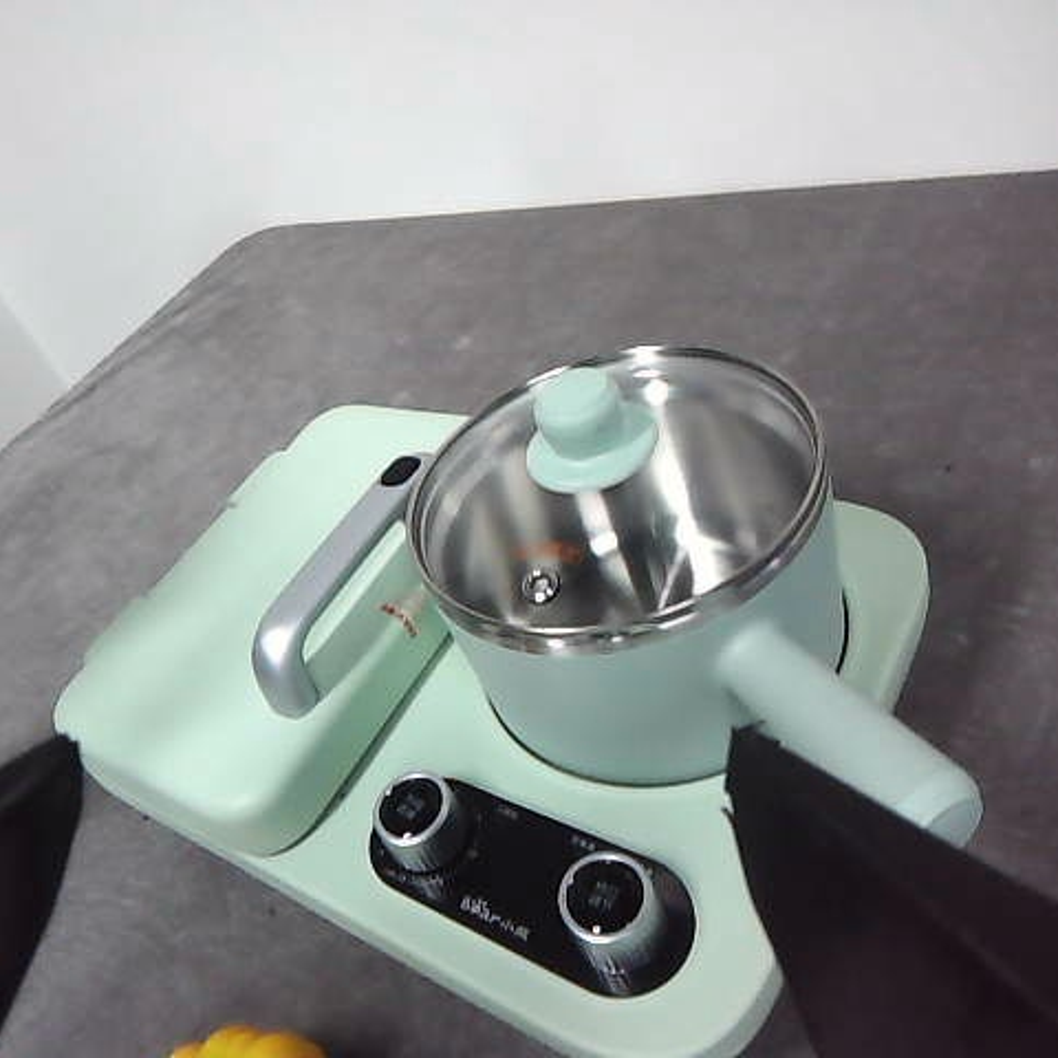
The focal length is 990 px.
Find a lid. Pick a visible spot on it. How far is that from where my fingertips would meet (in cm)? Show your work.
Where the fingertips would meet: pixel (411, 764), depth ~ 12.3 cm
Lid: pixel (629, 494), depth ~ 37.0 cm
Ahead = object depth - fingertip depth = 37.0 - 12.3 = 24.7 cm
Right of the fingertips ~ 8.3 cm
Down from the fingertips ~ -4.1 cm
Distance = sqrt(ahead**2 + right**2 + down**2) = sqrt(24.7**2 + 8.3**2 + (-4.1)**2) = 26.4 cm
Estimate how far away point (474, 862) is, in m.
0.380
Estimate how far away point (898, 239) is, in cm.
65.3
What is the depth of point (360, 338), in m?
0.843
